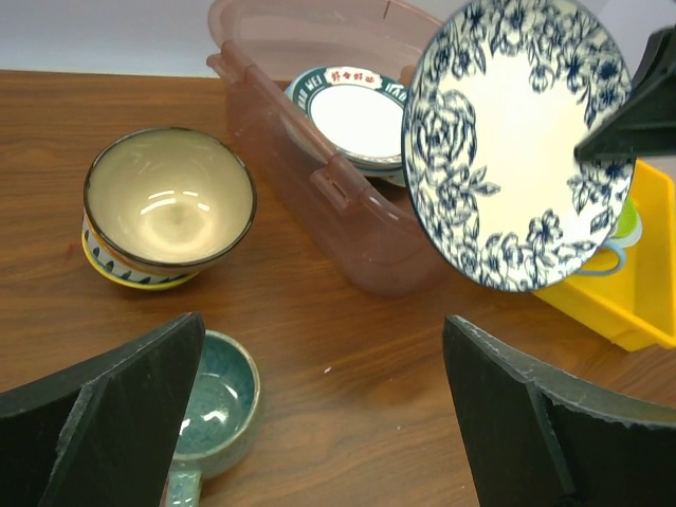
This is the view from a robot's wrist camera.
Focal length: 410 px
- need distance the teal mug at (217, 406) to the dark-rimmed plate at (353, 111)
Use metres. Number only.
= 0.404
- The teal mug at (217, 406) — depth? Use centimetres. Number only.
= 35.6
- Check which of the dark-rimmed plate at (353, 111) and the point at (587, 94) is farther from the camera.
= dark-rimmed plate at (353, 111)
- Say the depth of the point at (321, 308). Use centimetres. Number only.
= 45.2
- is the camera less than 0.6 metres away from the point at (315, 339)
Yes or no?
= yes
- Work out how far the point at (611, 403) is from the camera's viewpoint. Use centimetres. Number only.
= 7.2
